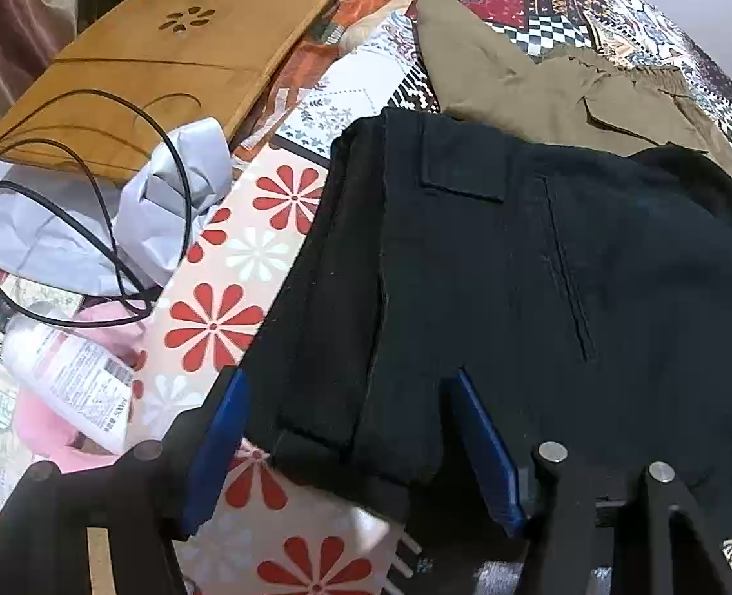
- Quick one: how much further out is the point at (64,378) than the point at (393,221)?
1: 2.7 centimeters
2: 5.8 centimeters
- 2
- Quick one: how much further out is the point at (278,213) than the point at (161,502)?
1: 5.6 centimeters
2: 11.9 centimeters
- 2
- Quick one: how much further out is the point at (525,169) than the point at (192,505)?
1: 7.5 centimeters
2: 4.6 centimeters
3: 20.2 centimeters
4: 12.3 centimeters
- 4
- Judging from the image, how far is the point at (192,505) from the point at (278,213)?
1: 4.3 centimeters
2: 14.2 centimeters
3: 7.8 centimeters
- 2
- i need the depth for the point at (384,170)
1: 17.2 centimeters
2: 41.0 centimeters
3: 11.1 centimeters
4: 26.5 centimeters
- 1
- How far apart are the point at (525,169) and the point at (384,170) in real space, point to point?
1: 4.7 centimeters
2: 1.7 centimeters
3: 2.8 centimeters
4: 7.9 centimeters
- 4
